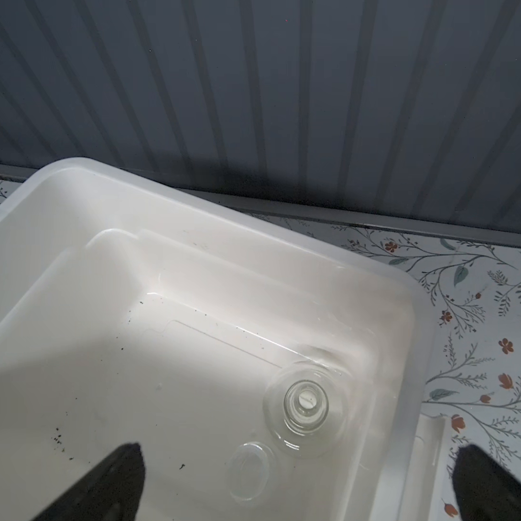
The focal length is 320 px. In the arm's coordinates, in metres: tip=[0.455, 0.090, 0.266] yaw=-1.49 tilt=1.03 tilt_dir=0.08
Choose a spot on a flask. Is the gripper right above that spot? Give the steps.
Flask: pixel (308, 405)
Going straight down, the gripper lands at: (293, 484)
Error right in the image ≈ 0.016 m
Error up in the image ≈ 0.068 m
Image right, in the arm's axes = (cos(yaw), sin(yaw)) = (cos(-1.49), sin(-1.49)) = (0.081, -0.997)
Image up, in the arm's axes = (-sin(yaw), cos(yaw)) = (0.997, 0.081)
Move = error right * image right + error up * image up = 0.016 * (0.081, -0.997) + 0.068 * (0.997, 0.081) = (0.069, -0.010) m
New position = tip + move = (0.455, 0.090) + (0.069, -0.010) = (0.524, 0.080) m
Length of the move = sqrt(0.069^2 + (-0.010)^2) = 0.070 m
Lined up (within 0.02 m)? 0.070 >= 0.02, so no
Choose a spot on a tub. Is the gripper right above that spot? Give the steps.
Tub: pixel (71, 166)
Going straight down, the gripper lands at: (293, 484)
Error right in the image ≈ -0.184 m
Error up in the image ≈ 0.209 m
Image right, in the arm's axes = (cos(yaw), sin(yaw)) = (cos(-1.49), sin(-1.49)) = (0.081, -0.997)
Image up, in the arm's axes = (-sin(yaw), cos(yaw)) = (0.997, 0.081)
Move = error right * image right + error up * image up = -0.184 * (0.081, -0.997) + 0.209 * (0.997, 0.081) = (0.193, 0.200) m
New position = tip + move = (0.455, 0.090) + (0.193, 0.200) = (0.648, 0.290) m
Length of the move = sqrt(0.193^2 + 0.200^2) = 0.278 m
Lined up (within 0.02 m)? 0.278 >= 0.02, so no
